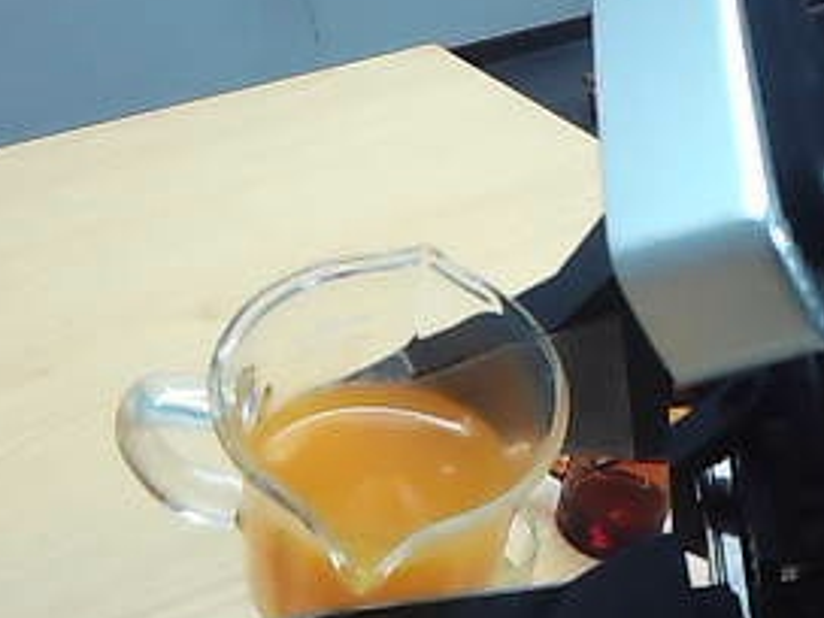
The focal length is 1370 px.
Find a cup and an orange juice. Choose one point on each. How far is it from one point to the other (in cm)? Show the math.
Cup: at (383, 398), depth ≈ 24.8 cm
Orange juice: at (383, 461), depth ≈ 23.9 cm
Difference in the image plane ≈ 1.2 cm
Depth difference = 24.8 − 23.9 = 0.9 cm
Distance = √(difference in the image plane² + depth difference²) = √(1.2² + 0.9²) = 1.5 cm
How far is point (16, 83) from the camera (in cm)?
208.5
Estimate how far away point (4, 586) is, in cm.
54.3
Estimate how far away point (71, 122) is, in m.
2.19
